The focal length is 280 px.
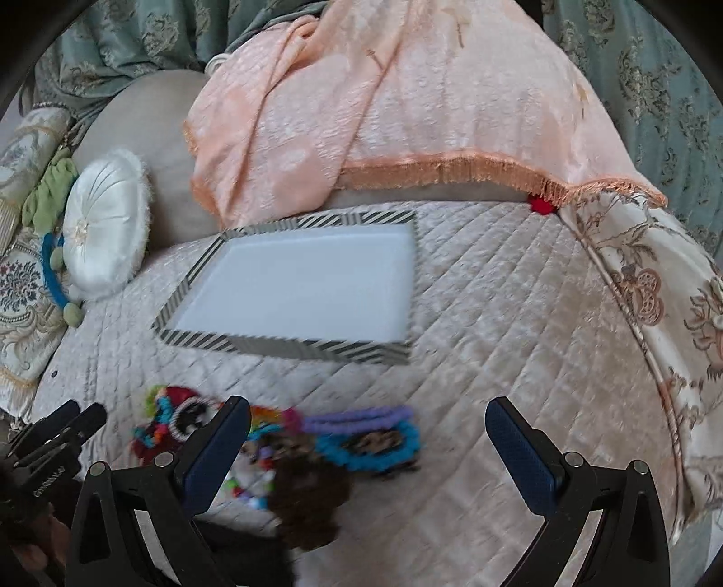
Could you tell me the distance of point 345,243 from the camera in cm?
39.3

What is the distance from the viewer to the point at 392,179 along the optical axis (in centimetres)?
43.2

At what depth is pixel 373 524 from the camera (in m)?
0.159

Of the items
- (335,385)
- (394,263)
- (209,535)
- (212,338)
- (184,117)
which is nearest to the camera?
(209,535)

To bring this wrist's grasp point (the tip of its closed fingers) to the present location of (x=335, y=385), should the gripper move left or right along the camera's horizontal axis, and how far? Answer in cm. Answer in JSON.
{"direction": "left", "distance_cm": 2.7}

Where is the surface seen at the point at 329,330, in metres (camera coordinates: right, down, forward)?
(-0.036, 0.010, 0.289)

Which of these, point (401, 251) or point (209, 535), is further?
point (401, 251)

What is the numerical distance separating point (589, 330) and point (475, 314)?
14.3 centimetres

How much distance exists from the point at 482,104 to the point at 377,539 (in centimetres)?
57.3

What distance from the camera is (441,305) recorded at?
0.961 feet

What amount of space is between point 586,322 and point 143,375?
561mm

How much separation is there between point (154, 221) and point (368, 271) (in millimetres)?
610

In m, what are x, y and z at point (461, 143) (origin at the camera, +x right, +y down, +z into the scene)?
(0.158, -0.286, 0.366)

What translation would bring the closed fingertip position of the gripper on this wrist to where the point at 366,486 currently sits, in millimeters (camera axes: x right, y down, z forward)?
(0, 86, 50)

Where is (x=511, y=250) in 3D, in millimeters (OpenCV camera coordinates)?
(205, -98, 342)

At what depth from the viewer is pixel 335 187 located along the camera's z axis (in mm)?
454

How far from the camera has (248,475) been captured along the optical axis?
19.1cm

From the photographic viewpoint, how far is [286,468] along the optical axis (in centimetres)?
17.3

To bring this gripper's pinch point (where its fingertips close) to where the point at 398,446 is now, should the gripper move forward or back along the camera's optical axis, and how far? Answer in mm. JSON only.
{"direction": "forward", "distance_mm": 52}

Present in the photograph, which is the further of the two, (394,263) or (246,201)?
(246,201)

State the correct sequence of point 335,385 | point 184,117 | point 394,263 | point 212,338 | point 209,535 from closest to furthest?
point 209,535
point 335,385
point 212,338
point 394,263
point 184,117

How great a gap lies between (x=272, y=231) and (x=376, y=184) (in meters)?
0.194

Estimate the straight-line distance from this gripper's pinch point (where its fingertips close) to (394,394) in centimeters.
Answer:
10.9

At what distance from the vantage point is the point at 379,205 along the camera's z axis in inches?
18.79

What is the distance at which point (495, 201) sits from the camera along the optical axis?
46.9cm

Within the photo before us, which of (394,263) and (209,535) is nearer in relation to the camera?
(209,535)

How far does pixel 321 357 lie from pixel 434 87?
0.442 metres
